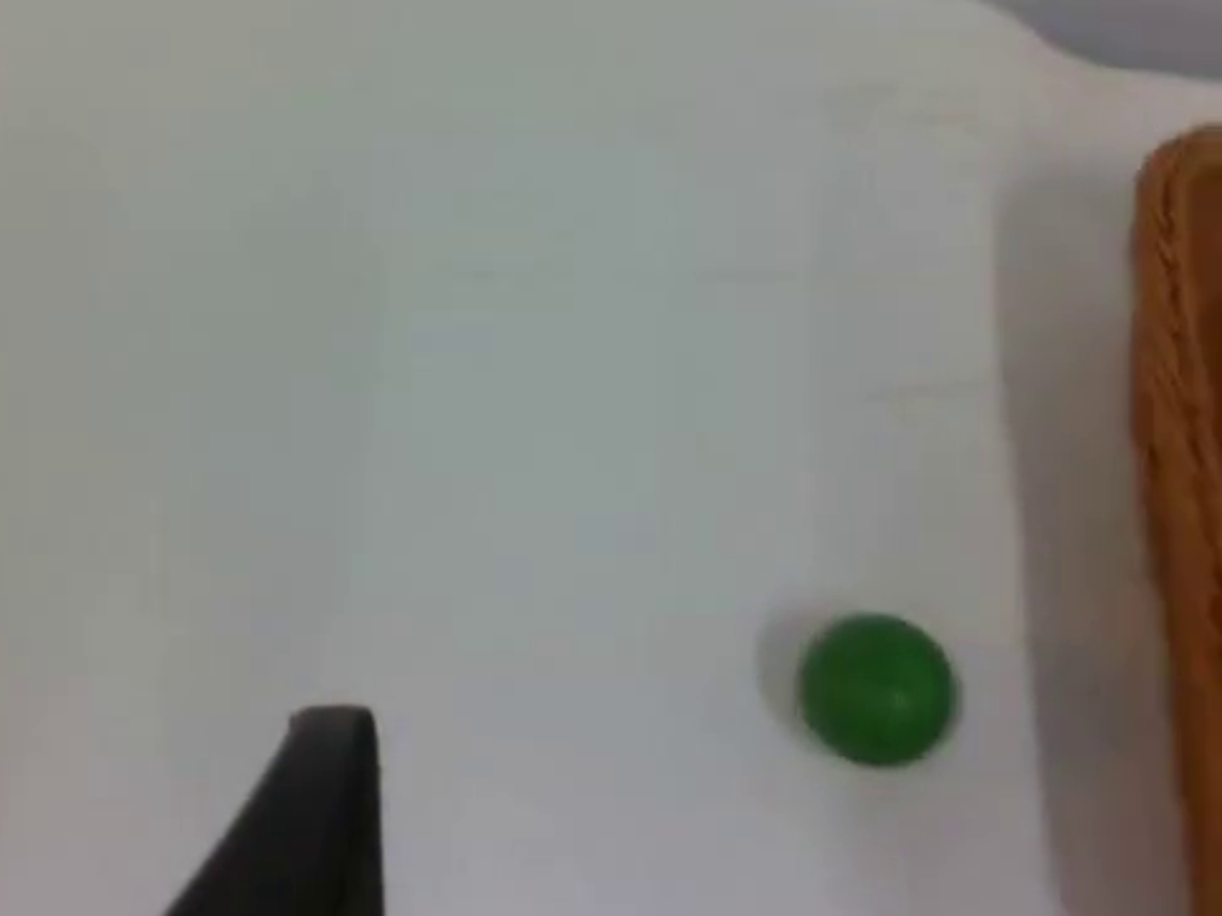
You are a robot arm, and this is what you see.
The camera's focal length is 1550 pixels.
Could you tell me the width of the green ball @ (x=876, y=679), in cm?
4.3
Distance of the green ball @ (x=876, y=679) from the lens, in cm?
42.9
